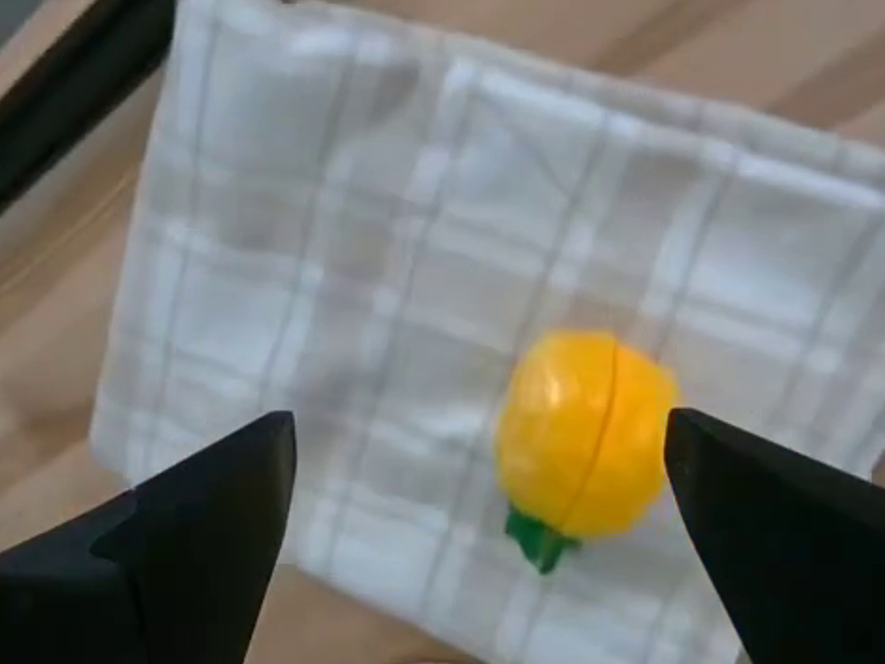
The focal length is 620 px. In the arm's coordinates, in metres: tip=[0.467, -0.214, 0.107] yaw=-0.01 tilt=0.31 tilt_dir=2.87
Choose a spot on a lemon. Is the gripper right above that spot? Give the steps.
Lemon: at (587, 437)
Going straight down, the gripper lands at: (534, 342)
Error right in the image ~ 0.016 m
Error up in the image ~ -0.017 m
Image right, in the arm's axes = (cos(yaw), sin(yaw)) = (cos(-0.01), sin(-0.01)) = (1.000, -0.010)
Image up, in the arm's axes = (-sin(yaw), cos(yaw)) = (0.010, 1.000)
Move = error right * image right + error up * image up = 0.016 * (1.000, -0.010) + (-0.017) * (0.010, 1.000) = (0.016, -0.017) m
Goal = tip + move = (0.467, -0.214) + (0.016, -0.017) = (0.483, -0.231) m
Distance to move = sqrt(0.016**2 + (-0.017)**2) = 0.023 m
Lined up (within 0.02 m)? 0.023 >= 0.02, so no
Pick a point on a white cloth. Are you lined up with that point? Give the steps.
White cloth: at (379, 235)
Going straight down, the gripper lands at: (534, 342)
Error right in the image ~ -0.052 m
Error up in the image ~ 0.023 m
Image right, in the arm's axes = (cos(yaw), sin(yaw)) = (cos(-0.01), sin(-0.01)) = (1.000, -0.010)
Image up, in the arm's axes = (-sin(yaw), cos(yaw)) = (0.010, 1.000)
Move = error right * image right + error up * image up = -0.052 * (1.000, -0.010) + 0.023 * (0.010, 1.000) = (-0.052, 0.024) m
Goal = tip + move = (0.467, -0.214) + (-0.052, 0.024) = (0.415, -0.190) m
Distance to move = sqrt((-0.052)**2 + 0.024**2) = 0.057 m
Lined up (within 0.02 m)? 0.057 >= 0.02, so no
